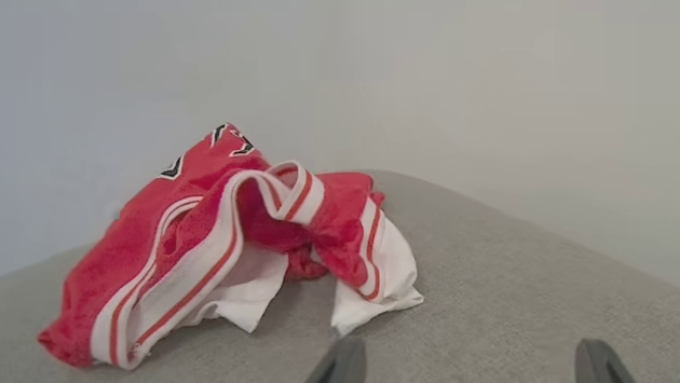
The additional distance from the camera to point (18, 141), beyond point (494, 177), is 7.1 inches.
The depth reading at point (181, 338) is 13.7 inches.
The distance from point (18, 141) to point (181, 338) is 24.6 inches.
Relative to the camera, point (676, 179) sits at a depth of 18.2 inches.
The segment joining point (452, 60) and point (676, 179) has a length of 12.8 inches.
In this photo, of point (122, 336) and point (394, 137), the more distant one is point (394, 137).
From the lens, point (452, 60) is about 27.4 inches away.
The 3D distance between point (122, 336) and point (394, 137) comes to 23.7 inches.
